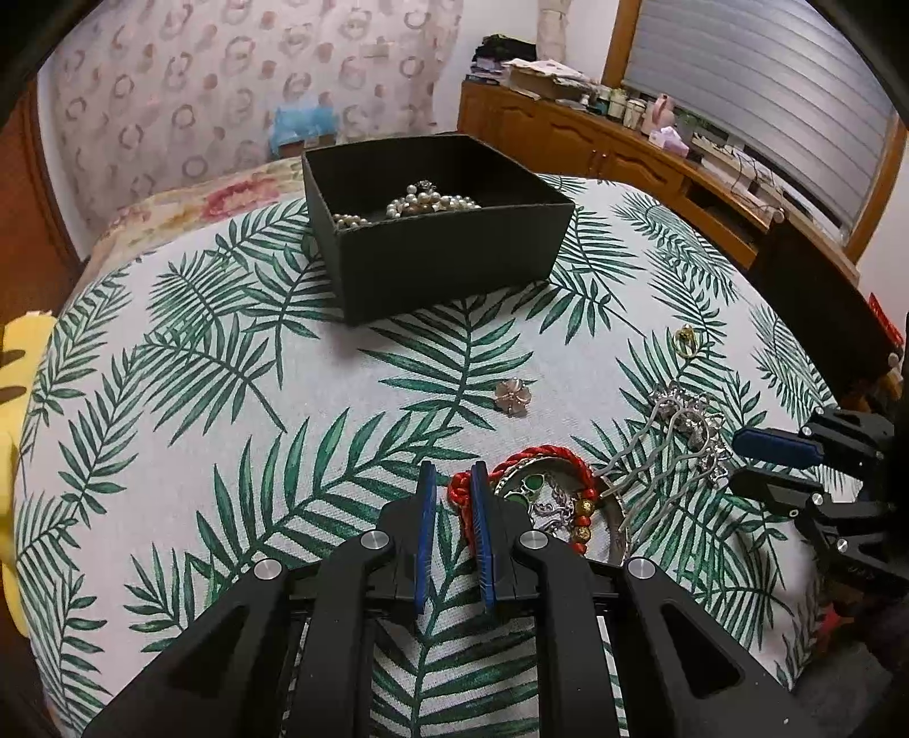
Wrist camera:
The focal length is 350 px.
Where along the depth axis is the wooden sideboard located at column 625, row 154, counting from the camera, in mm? 1039
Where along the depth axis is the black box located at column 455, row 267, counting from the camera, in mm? 167
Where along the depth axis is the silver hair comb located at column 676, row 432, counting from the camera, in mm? 157
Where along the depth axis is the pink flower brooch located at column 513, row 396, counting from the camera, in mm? 154
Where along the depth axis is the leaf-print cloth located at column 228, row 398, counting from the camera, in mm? 138
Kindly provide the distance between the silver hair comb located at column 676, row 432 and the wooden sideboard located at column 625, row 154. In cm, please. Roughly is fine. 142
